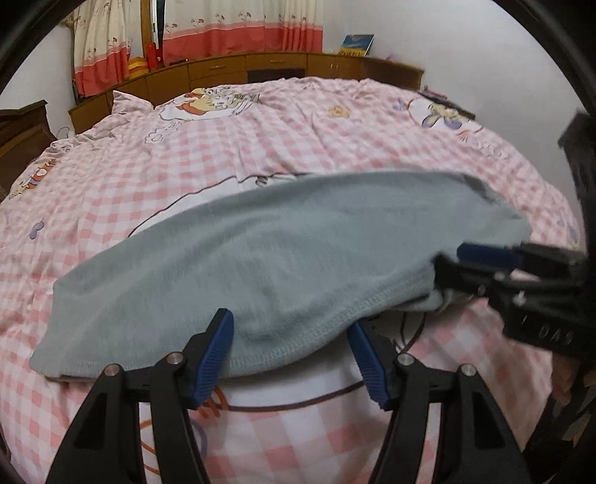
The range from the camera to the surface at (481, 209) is 229 mm.
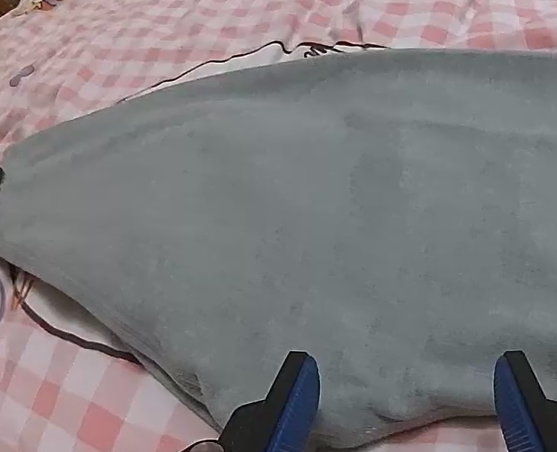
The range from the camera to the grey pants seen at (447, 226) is 171 mm.
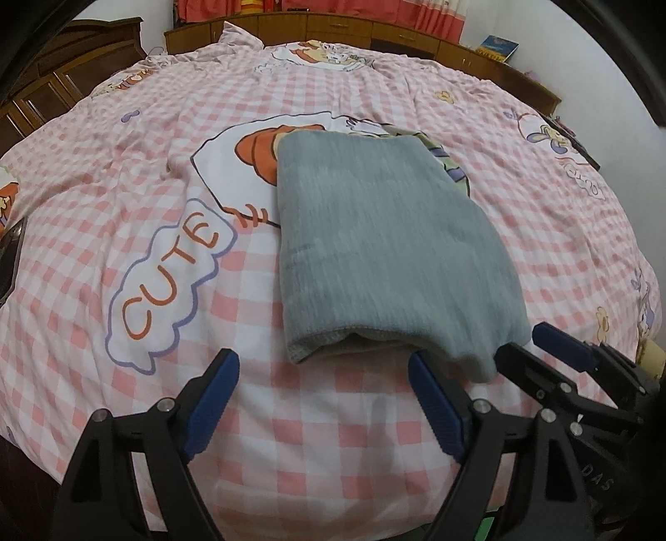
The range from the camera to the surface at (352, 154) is 195 mm.
